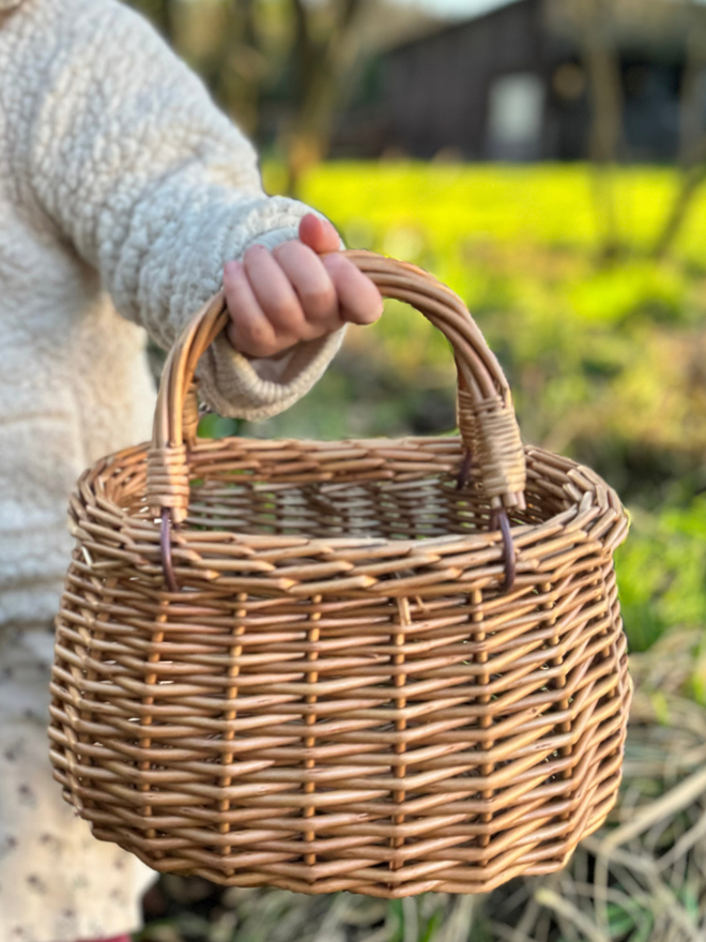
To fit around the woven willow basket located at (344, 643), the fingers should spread 23 cm.
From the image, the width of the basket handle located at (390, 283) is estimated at 14 cm.
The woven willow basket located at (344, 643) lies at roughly 52 cm from the camera.
